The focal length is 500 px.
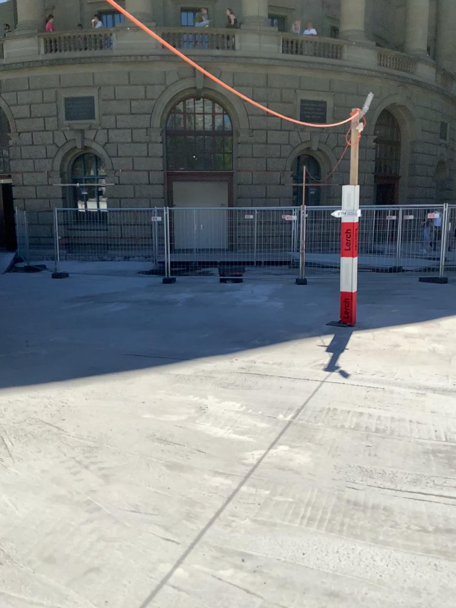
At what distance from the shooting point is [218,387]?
4.48 meters

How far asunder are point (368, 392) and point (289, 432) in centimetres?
108

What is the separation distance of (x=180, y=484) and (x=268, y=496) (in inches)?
19.6

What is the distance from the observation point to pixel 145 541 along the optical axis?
2307mm

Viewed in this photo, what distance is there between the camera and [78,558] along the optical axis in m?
2.18

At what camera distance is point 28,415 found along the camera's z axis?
374 centimetres

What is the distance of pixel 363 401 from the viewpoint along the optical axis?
4078 mm

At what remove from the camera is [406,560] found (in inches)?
86.1

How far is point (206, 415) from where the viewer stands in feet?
12.6

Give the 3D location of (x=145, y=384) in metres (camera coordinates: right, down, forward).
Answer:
(-0.75, 0.74, 4.50)

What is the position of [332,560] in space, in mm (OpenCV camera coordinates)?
(449, 1121, 2188)

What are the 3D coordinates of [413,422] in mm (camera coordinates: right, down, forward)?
(1343, 878, 3674)

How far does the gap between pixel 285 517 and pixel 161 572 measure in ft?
2.27

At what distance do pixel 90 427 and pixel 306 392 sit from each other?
71.5 inches

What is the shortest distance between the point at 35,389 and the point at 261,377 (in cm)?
200

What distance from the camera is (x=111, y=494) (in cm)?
270

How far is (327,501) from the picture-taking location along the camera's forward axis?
267cm

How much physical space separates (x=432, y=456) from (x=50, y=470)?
2.34 meters
